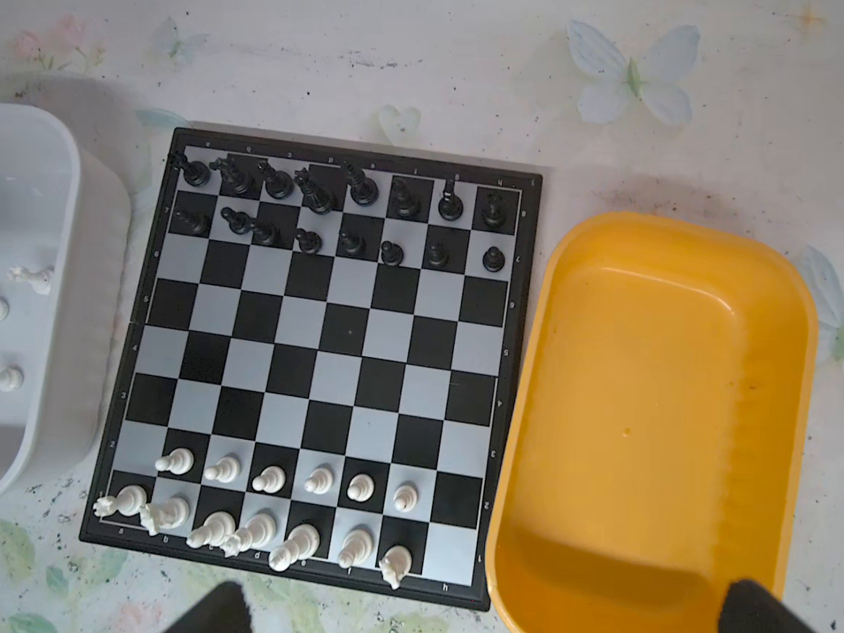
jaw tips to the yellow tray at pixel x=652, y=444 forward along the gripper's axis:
208 mm
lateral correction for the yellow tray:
right
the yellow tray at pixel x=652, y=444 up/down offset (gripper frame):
133 mm down
